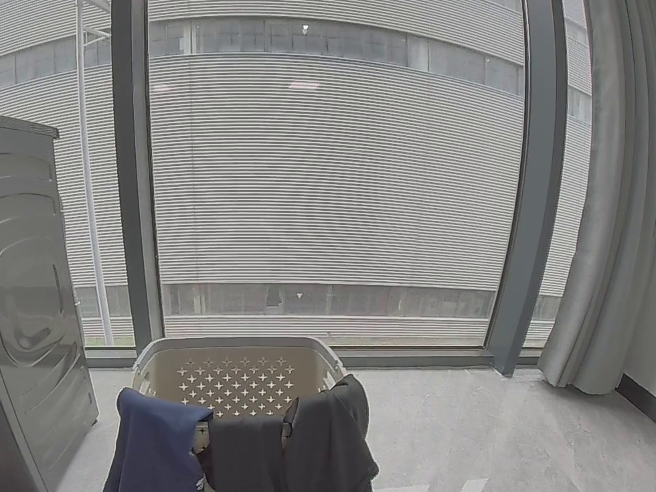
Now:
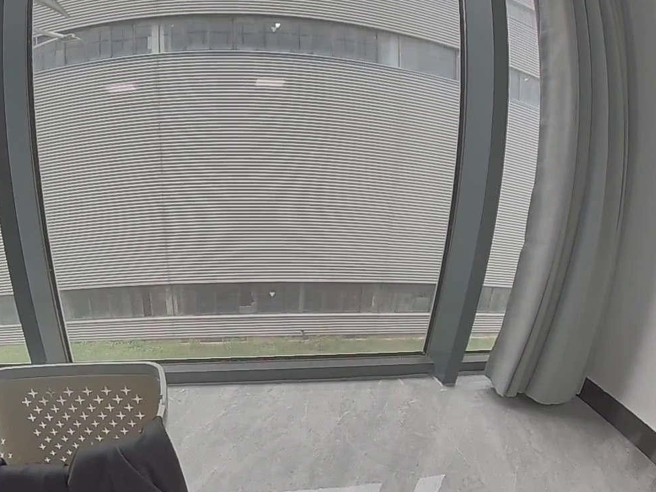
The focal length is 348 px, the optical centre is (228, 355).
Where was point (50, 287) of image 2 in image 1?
[154, 276]
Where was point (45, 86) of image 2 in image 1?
[162, 82]
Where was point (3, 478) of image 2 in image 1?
[219, 429]
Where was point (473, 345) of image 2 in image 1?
[529, 341]
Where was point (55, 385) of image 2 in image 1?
[213, 355]
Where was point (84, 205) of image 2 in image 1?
[195, 197]
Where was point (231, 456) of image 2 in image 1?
hidden
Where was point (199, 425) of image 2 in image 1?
hidden
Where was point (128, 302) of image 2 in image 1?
[229, 290]
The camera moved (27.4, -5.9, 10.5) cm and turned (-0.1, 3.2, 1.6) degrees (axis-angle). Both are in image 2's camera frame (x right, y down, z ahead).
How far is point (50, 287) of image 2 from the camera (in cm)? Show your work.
Match in image 1: (154, 276)
Lens distortion: too large to triangulate
Estimated depth ≈ 111.9 cm
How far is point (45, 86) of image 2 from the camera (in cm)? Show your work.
Match in image 1: (162, 82)
Lens distortion: too large to triangulate
Estimated depth ≈ 84.1 cm
